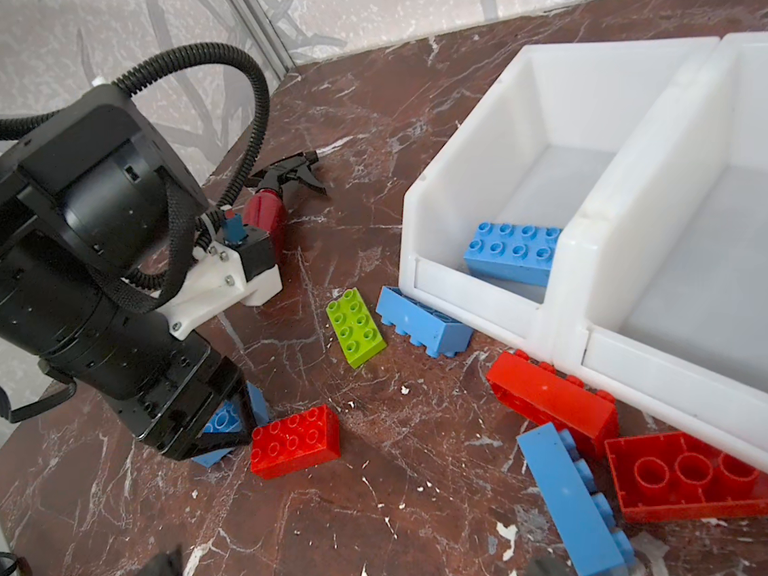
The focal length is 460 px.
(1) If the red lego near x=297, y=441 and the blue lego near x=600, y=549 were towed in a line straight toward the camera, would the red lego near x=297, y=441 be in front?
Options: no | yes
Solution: no
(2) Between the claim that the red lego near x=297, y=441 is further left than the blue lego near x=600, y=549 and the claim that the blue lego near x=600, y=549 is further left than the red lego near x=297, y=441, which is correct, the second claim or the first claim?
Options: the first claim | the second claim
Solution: the first claim
